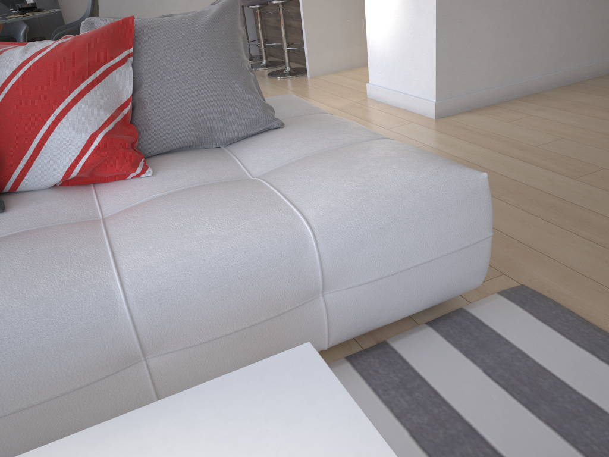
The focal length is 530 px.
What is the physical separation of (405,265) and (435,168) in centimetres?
26

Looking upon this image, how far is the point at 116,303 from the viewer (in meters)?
1.02

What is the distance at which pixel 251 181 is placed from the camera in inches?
55.4

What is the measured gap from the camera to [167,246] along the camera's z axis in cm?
111

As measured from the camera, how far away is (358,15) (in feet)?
15.0

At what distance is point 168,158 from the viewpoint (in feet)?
5.20

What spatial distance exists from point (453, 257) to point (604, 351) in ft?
1.36

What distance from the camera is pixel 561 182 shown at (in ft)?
7.07

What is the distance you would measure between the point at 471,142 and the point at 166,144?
5.51ft

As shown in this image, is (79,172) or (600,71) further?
(600,71)

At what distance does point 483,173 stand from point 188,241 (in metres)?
0.74

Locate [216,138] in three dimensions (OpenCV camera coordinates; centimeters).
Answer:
(-28, -29, 169)

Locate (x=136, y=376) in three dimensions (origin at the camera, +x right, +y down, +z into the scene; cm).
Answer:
(-35, 31, 109)

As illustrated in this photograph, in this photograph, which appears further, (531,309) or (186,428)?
(531,309)

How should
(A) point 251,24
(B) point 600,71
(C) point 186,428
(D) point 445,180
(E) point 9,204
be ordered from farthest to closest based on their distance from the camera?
(A) point 251,24 > (B) point 600,71 > (E) point 9,204 > (D) point 445,180 > (C) point 186,428

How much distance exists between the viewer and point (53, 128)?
4.64ft

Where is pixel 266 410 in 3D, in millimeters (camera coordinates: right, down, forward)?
(-46, 223, 645)

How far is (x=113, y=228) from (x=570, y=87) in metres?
3.17

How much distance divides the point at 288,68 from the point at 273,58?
3.37ft

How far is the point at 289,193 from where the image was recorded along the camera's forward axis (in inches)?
50.8

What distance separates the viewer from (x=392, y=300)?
1.31 metres

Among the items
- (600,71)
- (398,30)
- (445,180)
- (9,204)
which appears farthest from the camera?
(600,71)

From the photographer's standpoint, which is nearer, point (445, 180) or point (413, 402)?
point (413, 402)
